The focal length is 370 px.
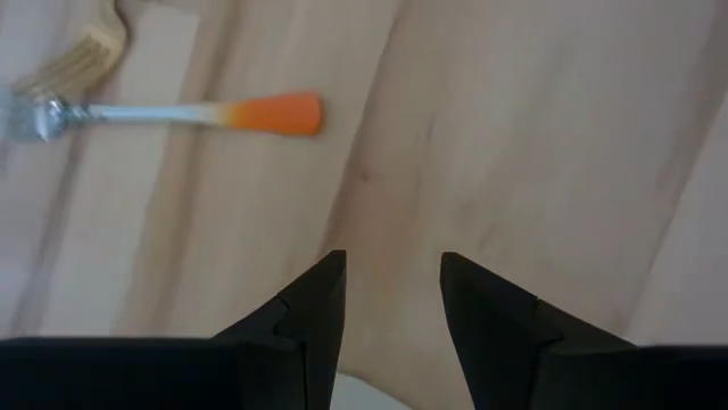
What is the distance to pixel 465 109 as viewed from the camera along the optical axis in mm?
163

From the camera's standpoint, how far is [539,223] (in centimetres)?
16.1

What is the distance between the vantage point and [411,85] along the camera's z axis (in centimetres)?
16.6

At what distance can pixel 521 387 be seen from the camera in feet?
0.210

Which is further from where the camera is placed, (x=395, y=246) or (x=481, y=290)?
(x=395, y=246)

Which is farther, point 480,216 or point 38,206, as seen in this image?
point 38,206

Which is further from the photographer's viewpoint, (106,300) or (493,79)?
(106,300)

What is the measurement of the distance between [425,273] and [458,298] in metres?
0.078

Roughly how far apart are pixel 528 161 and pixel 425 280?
0.070m

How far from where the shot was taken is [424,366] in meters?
0.169

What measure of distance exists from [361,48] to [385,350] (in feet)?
0.459

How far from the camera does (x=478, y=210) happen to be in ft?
0.538

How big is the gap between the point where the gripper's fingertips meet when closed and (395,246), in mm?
60

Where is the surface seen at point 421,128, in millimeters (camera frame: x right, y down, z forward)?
(25, -36, 166)

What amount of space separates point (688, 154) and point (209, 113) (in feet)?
0.698

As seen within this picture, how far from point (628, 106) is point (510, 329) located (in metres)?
0.138

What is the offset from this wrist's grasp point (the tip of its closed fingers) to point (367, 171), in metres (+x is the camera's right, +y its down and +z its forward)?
(-0.009, -0.036, 0.060)

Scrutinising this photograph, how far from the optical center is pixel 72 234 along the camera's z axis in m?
0.191

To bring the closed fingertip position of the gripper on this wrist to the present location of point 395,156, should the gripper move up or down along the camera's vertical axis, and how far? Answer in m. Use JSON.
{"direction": "up", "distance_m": 0.043}

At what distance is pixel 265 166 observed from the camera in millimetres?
176

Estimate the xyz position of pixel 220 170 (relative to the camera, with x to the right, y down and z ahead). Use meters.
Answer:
(-0.071, -0.019, 0.179)

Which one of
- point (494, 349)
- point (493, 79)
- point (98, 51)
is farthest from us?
point (98, 51)

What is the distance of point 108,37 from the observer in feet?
0.604

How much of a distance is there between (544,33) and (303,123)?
113mm

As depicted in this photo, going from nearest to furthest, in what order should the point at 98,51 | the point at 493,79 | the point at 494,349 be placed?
the point at 494,349, the point at 493,79, the point at 98,51

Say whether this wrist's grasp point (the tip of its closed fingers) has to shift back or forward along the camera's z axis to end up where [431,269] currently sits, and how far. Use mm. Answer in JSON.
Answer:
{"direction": "forward", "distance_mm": 58}

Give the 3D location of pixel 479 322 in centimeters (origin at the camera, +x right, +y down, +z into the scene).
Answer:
(2.5, 2.5, 8.0)
